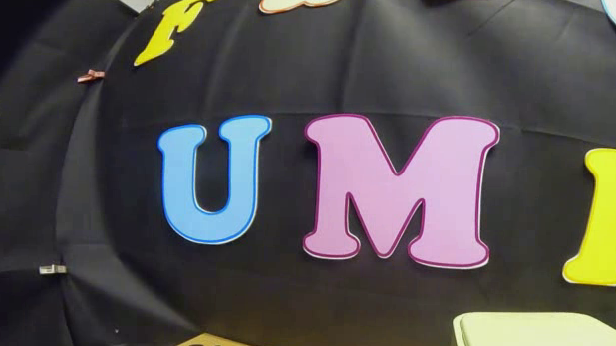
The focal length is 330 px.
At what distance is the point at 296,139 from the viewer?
25.52 inches

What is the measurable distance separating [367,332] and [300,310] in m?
0.167

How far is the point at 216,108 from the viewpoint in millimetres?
704

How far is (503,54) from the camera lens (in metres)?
0.505

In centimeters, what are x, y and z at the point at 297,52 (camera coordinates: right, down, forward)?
(-4.5, -29.9, 66.1)

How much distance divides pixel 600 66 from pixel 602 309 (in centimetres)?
58.7

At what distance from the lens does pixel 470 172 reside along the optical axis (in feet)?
1.681

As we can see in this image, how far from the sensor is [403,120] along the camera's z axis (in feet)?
1.865

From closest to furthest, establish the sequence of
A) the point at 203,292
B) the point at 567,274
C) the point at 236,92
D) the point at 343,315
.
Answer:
the point at 567,274, the point at 343,315, the point at 236,92, the point at 203,292

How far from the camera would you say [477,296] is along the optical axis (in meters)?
0.499

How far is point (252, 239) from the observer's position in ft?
2.286

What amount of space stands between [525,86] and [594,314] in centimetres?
54.8

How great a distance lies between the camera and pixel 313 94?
64.2 cm

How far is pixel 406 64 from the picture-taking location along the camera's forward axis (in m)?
0.579

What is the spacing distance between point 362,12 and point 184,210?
621mm

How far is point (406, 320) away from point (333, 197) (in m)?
0.325

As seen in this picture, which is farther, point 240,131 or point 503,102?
point 240,131

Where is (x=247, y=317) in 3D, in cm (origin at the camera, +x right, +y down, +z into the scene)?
(-18.5, 40.7, 76.2)

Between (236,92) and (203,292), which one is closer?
(236,92)

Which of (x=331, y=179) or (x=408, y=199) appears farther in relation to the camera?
(x=331, y=179)

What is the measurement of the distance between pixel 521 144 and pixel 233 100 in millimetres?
595

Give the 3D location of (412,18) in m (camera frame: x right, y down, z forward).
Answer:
(0.176, -0.386, 0.589)

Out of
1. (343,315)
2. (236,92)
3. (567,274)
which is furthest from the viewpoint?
(236,92)
